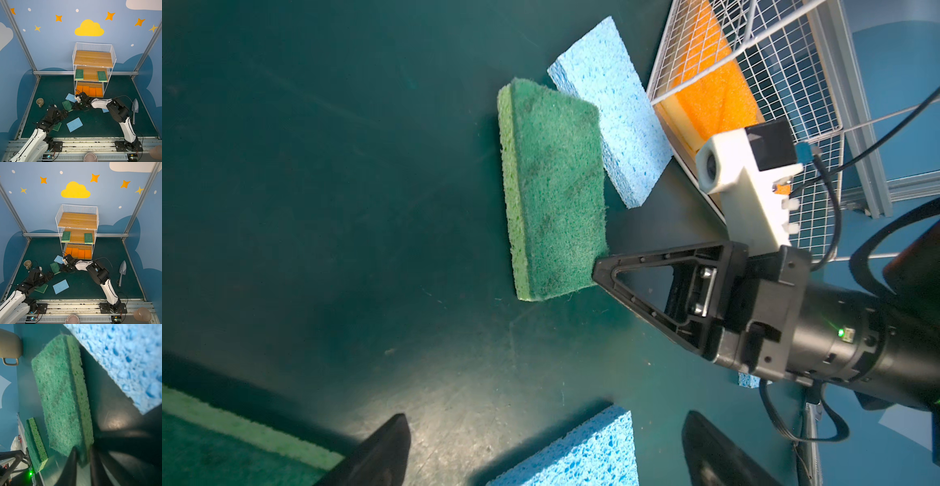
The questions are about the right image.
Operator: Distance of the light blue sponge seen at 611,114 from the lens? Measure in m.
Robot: 0.204 meters
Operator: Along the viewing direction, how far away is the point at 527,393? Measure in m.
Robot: 0.173 meters
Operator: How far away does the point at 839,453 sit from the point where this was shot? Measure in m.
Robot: 0.532 meters
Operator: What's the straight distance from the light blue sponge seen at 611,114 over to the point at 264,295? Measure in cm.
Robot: 21.9 centimeters
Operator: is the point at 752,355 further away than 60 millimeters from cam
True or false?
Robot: True
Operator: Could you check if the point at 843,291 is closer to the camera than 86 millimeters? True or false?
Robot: False
